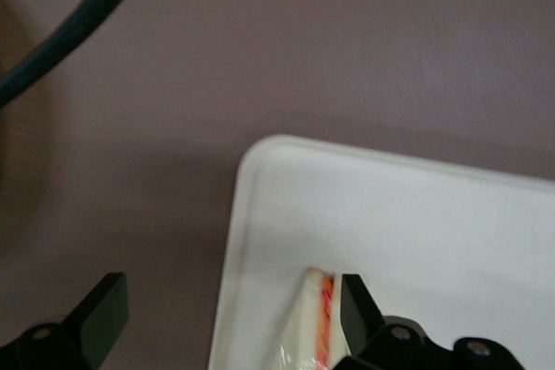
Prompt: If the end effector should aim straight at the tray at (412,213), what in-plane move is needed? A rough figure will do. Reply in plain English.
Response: The move is 12 centimeters right and 0 centimeters up.

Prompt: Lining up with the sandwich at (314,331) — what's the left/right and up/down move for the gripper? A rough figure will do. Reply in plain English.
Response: Just 5 centimeters right and 9 centimeters down.

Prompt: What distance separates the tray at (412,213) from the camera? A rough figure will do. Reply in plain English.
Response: The tray at (412,213) sits about 26 centimeters away.

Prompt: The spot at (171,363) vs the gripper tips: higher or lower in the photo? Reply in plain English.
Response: In the photo, the spot at (171,363) appears lower than the gripper tips.

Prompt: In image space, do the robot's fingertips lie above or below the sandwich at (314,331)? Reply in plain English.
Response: The robot's fingertips appear above the sandwich at (314,331) in the picture.

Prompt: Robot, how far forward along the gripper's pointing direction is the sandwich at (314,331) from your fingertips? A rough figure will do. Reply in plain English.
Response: Approx. 9 centimeters.

